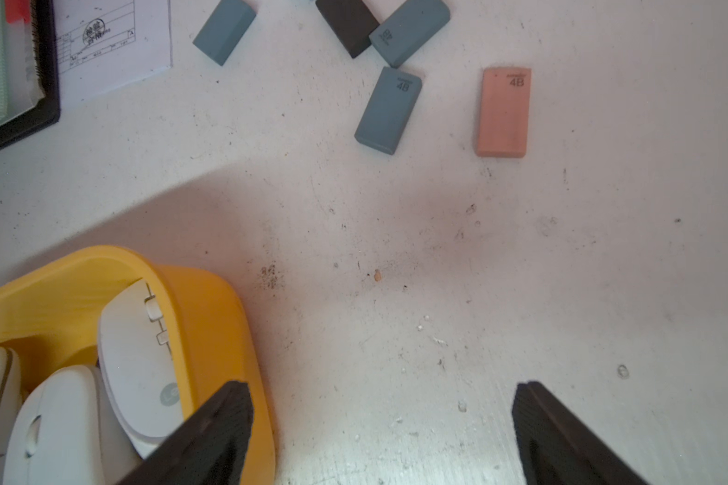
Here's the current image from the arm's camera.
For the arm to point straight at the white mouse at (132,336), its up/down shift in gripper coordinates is 1.3 in down.
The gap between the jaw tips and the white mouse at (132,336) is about 5.9 in.
